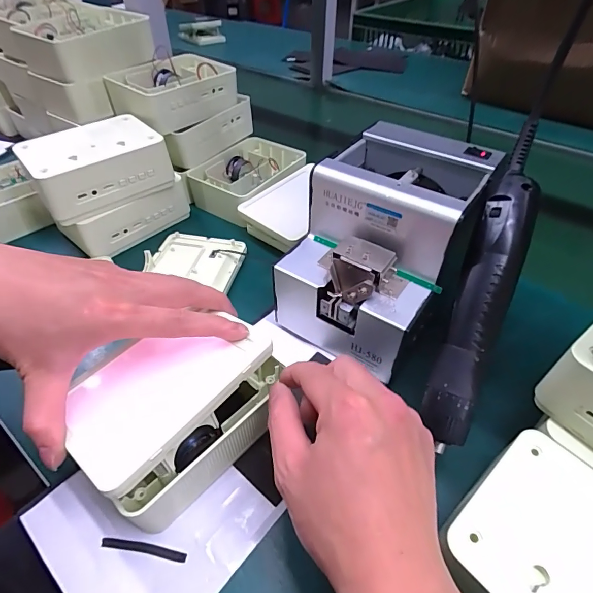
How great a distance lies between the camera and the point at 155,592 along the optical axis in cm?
24.5

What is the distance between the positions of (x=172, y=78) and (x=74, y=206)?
236mm

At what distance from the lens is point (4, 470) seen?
917 millimetres

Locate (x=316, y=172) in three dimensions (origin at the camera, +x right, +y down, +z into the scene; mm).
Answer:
(17, -102, 318)

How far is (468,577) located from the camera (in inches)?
8.03

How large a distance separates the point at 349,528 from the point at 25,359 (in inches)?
7.93

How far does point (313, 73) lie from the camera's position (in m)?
0.91

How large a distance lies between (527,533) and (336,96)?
92.2 centimetres

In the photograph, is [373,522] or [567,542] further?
[567,542]

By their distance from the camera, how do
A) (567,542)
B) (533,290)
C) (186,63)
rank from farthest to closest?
(186,63), (533,290), (567,542)

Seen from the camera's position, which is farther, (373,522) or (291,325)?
(291,325)

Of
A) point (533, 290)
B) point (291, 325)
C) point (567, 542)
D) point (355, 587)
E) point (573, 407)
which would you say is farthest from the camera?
point (533, 290)

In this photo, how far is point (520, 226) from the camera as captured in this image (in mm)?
275

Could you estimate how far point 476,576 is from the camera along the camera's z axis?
202 mm

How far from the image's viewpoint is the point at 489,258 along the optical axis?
0.902 feet

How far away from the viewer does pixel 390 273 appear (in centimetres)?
31.4

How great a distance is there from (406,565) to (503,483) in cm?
10.1

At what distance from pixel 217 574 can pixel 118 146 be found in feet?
1.33

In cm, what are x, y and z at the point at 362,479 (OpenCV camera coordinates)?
(3.1, 8.4, 18.0)

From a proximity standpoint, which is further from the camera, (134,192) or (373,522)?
(134,192)

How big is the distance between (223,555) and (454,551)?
0.473 feet

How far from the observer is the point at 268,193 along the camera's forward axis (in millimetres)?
483

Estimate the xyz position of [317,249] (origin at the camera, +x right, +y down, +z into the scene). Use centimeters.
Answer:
(1.9, -4.2, 34.4)
